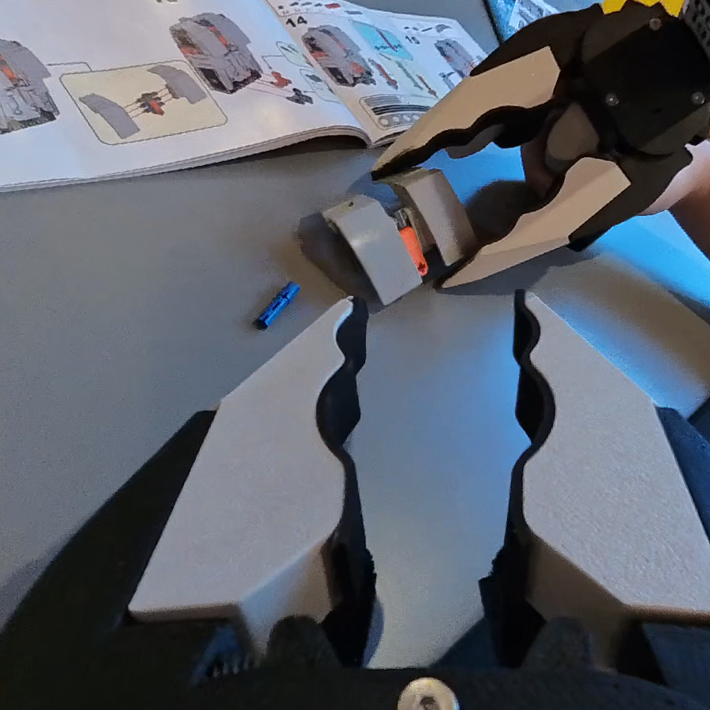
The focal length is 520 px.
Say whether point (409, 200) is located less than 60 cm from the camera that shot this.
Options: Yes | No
Yes
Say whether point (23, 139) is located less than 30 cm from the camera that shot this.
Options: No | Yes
Yes
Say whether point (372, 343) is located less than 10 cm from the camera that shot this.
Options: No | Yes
No
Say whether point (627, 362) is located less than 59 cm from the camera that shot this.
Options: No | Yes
Yes
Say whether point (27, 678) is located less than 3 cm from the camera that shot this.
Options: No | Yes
No
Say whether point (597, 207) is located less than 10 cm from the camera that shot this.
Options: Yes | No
No
